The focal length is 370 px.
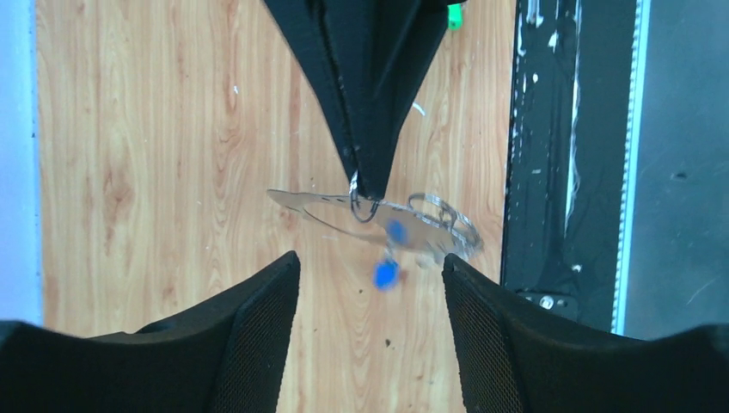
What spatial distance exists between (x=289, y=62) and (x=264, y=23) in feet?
0.208

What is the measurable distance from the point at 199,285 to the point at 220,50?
0.329 m

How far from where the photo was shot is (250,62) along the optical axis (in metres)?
0.493

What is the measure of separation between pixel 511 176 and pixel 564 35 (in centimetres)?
16.4

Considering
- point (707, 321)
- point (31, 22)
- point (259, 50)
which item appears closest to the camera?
point (707, 321)

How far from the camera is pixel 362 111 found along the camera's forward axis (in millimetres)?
120

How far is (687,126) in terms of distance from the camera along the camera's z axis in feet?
1.261

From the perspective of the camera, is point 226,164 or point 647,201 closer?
point 647,201

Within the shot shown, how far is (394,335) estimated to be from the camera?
472 millimetres

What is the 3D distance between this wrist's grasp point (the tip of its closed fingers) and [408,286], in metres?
0.327

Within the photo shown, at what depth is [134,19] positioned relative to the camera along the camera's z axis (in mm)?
529

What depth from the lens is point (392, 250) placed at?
0.465m

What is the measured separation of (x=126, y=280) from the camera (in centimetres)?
56.1

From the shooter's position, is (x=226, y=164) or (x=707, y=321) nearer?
(x=707, y=321)

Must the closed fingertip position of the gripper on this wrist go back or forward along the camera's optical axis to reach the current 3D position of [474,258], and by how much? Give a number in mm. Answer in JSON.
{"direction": "forward", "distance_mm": 295}

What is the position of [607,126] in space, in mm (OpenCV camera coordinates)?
(257, -91, 401)

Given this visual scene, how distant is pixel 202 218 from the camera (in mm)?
524

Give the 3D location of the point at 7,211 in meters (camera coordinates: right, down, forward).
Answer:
(-0.563, 0.001, 0.569)

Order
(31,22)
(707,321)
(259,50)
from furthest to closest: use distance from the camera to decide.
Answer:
(31,22) → (259,50) → (707,321)

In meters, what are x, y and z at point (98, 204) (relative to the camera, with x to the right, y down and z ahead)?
(-0.418, -0.009, 0.564)

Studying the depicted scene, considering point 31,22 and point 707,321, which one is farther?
point 31,22

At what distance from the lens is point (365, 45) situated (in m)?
0.109

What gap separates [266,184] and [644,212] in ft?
1.475

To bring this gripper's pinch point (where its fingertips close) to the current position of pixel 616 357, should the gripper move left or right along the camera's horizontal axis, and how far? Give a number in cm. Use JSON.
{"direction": "right", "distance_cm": 3.1}

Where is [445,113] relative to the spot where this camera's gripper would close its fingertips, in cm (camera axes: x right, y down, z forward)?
(8.9, -13.4, 29.1)

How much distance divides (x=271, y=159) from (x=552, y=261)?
1.212 ft

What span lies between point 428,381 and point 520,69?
391 mm
